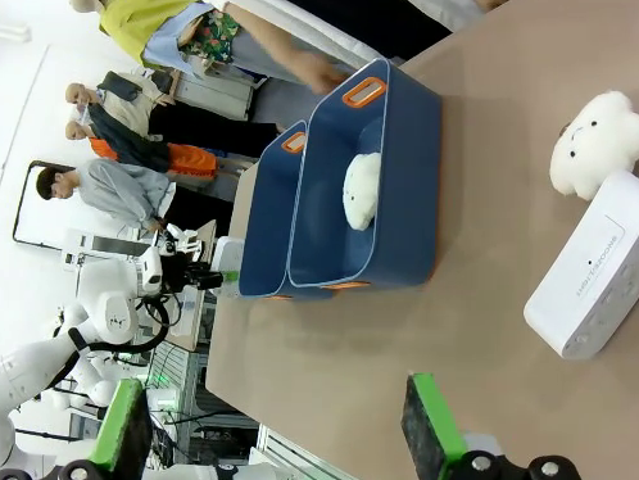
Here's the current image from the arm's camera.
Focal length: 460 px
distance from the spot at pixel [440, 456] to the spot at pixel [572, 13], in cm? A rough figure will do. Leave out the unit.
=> 51
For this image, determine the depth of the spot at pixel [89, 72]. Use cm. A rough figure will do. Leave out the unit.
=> 357
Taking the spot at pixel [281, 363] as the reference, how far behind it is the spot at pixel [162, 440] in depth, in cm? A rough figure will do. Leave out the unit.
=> 110
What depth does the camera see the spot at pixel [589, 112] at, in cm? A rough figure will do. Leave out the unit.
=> 34
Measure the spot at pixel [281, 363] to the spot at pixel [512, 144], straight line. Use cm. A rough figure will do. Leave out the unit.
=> 61
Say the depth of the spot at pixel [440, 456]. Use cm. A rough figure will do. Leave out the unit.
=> 10
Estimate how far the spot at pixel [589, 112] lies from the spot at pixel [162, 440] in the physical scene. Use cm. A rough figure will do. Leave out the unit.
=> 219
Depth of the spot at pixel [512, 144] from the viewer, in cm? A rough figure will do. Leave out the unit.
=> 48
